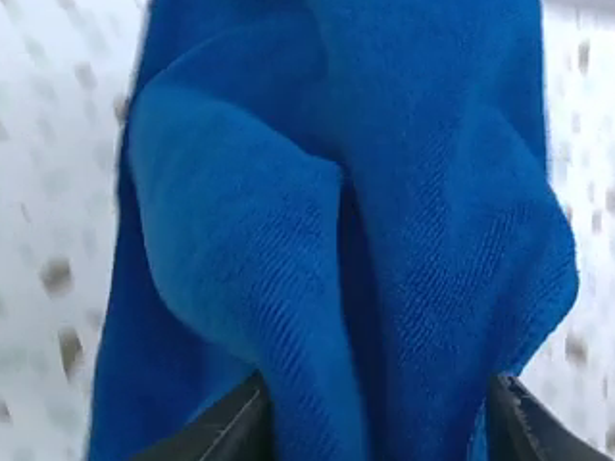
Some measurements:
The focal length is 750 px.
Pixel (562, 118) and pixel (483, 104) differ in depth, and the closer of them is pixel (483, 104).
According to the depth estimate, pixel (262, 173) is 14.9 cm from the camera.
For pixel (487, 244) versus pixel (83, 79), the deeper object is pixel (83, 79).
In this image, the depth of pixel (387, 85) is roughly 15.4 cm.
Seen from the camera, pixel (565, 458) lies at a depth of 9.2 cm.
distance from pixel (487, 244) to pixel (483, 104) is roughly 3.4 cm
